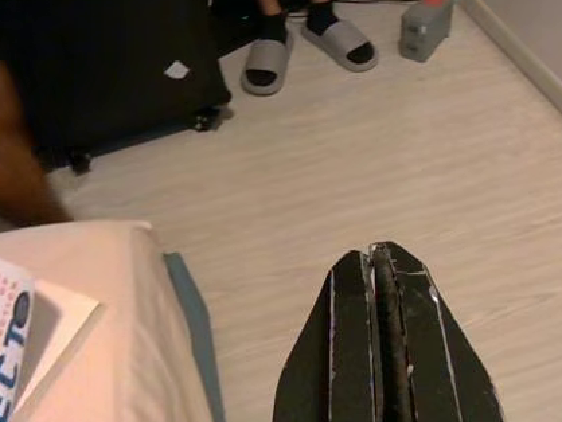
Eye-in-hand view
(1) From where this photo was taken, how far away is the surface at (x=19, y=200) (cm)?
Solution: 94.1
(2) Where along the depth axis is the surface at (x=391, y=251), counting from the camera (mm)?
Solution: 97
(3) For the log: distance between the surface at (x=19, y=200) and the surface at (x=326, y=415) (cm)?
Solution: 96.8
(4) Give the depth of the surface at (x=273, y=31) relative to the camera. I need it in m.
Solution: 1.463
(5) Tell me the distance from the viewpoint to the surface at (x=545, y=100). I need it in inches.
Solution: 50.3
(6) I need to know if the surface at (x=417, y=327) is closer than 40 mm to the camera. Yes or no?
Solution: No
